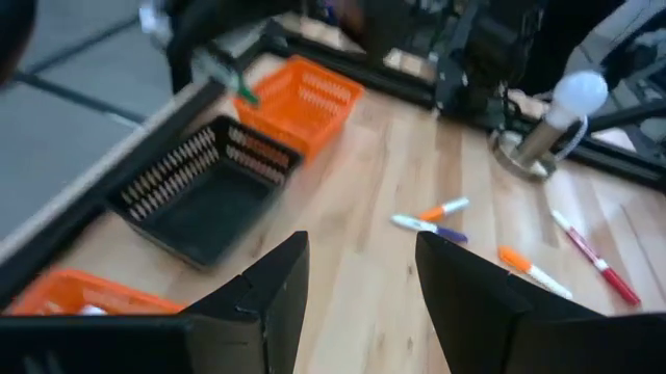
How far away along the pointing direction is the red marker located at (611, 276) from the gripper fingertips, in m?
approx. 0.244m
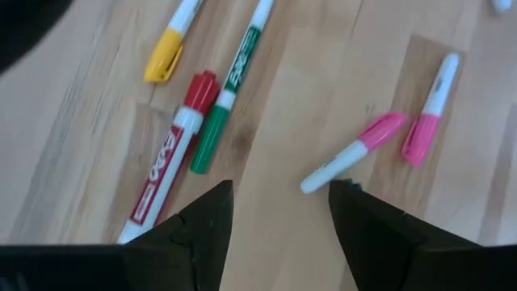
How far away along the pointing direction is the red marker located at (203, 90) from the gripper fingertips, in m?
approx. 0.072m
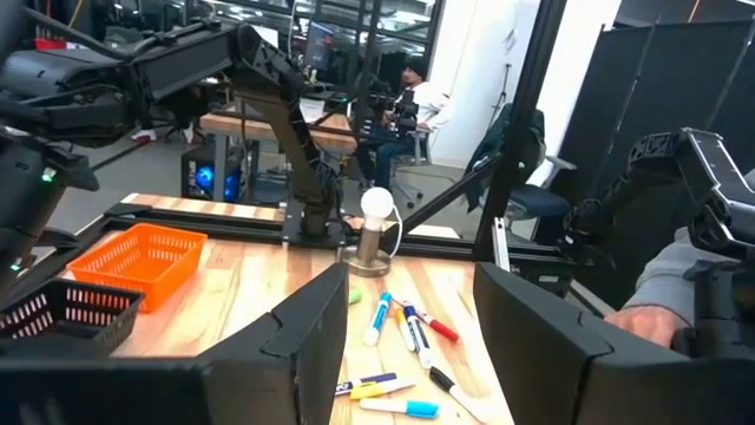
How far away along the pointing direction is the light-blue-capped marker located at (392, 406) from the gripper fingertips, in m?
approx. 0.225m
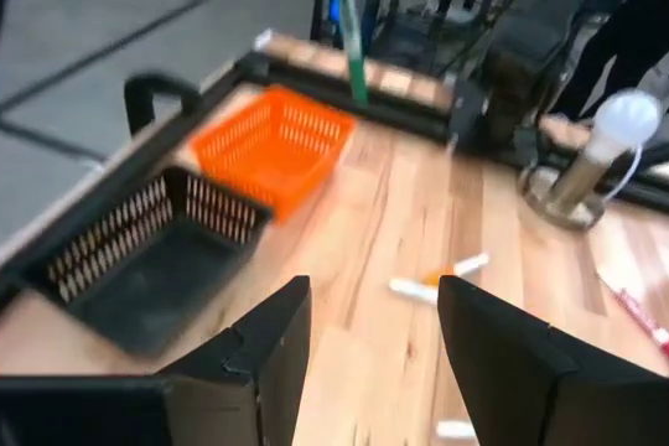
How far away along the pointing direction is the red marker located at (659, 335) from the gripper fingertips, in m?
approx. 0.228m
